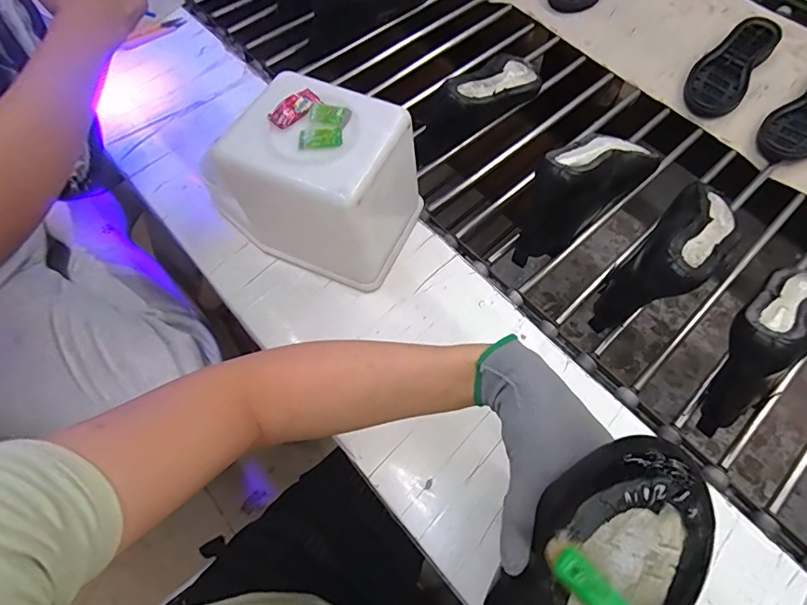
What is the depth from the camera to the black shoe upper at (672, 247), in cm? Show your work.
Edge pixels: (715, 190), (596, 333)
Physical span across the line of sight ≈ 22.0 cm
Span in the image = √((715 - 596)² + (333 - 190)²) = 186 px
Focal length ≈ 470 px
Distance from the camera = focal length × physical span / span in the image = 470 × 22.0 / 186 = 55.6 cm
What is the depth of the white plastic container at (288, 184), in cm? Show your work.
Edge pixels: (213, 143), (416, 223)
Physical span across the line of sight ≈ 22.9 cm
Span in the image = √((416 - 213)² + (223 - 143)²) = 218 px
Distance from the camera = focal length × physical span / span in the image = 470 × 22.9 / 218 = 49.4 cm
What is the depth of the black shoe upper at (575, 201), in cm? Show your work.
Edge pixels: (512, 261), (643, 146)
Physical span across the line of sight ≈ 22.3 cm
Span in the image = √((643 - 512)² + (261 - 146)²) = 174 px
Distance from the camera = focal length × physical span / span in the image = 470 × 22.3 / 174 = 60.2 cm
